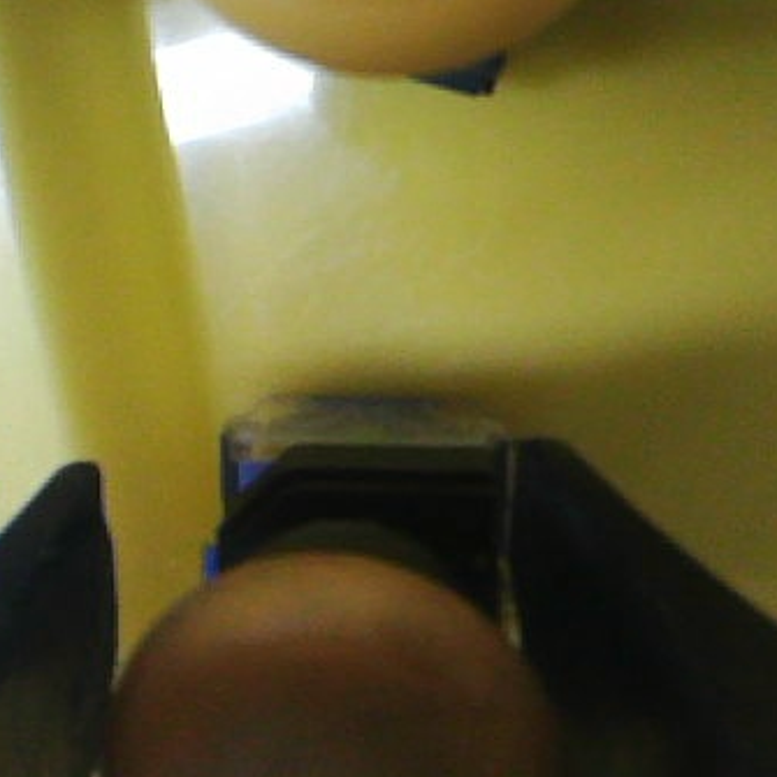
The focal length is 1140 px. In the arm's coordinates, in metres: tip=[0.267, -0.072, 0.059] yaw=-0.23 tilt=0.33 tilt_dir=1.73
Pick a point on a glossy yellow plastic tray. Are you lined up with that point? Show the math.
Glossy yellow plastic tray: pixel (729, 251)
Going straight down, the gripper lands at: (329, 544)
Offset right in the picture ~ 0.049 m
Offset up in the picture ~ 0.026 m
Picture right, in the arm's axes = (cos(yaw), sin(yaw)) = (cos(-0.23), sin(-0.23)) = (0.974, -0.228)
Picture up, in the arm's axes = (-sin(yaw), cos(yaw)) = (0.228, 0.974)
Move = offset right * picture right + offset up * picture up = 0.049 * (0.974, -0.228) + 0.026 * (0.228, 0.974) = (0.054, 0.014) m
New position = tip + move = (0.267, -0.072) + (0.054, 0.014) = (0.321, -0.058) m
Distance to move = sqrt(0.054**2 + 0.014**2) = 0.056 m
Lined up (within 0.02 m)? 0.056 >= 0.02, so no
